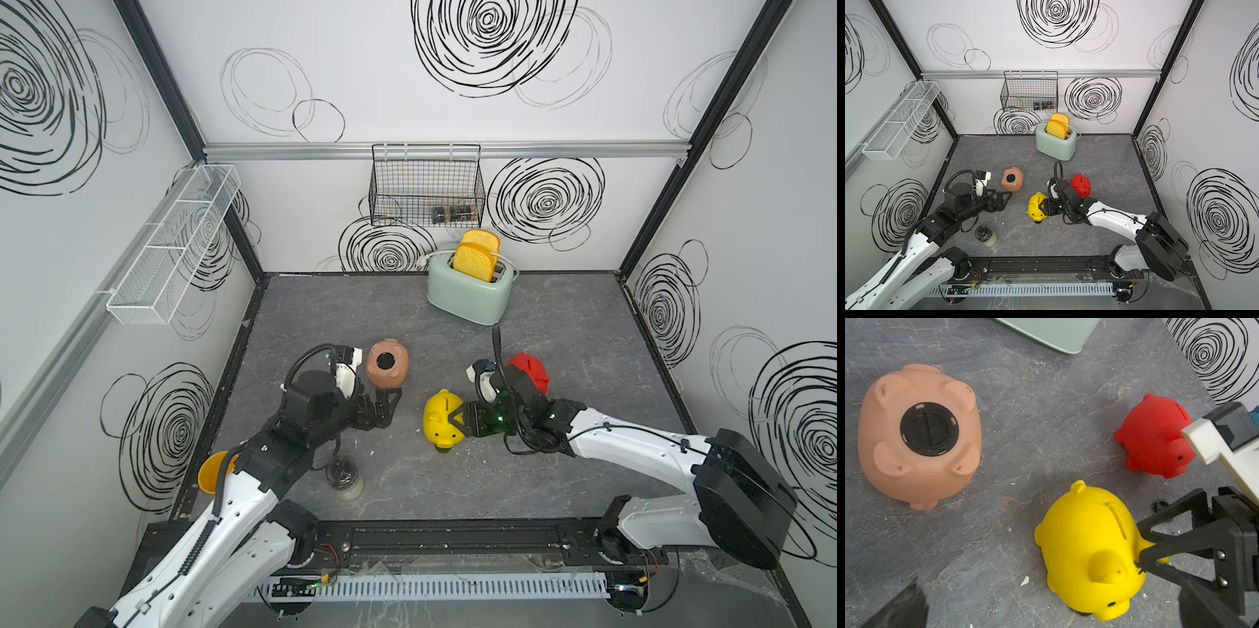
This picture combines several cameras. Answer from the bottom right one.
the pink piggy bank at 919,434 along-axis offset from fingertips (centimeters): 13
the red piggy bank at 1151,434 forward separation from fingertips along the gripper's pointing direction (centimeters): 28
sideways alignment to the red piggy bank at 1151,434 (centimeters): right by 15
the pink piggy bank at 919,434 lateral position vs fingertips (centimeters): left by 11
